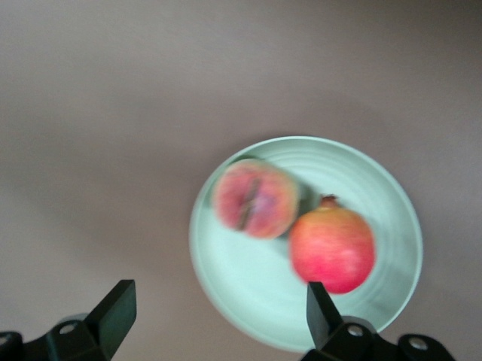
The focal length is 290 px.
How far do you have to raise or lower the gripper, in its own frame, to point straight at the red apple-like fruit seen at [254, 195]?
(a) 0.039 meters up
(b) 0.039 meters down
a
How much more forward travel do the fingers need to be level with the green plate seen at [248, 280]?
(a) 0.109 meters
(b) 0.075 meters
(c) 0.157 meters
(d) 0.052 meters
c
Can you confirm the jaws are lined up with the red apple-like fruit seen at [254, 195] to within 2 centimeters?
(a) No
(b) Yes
a
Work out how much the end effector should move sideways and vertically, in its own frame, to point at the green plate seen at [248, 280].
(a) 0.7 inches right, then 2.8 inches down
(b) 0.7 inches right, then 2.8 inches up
a
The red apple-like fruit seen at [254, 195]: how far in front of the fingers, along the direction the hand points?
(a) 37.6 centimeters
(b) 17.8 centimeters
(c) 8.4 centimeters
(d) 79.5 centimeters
c
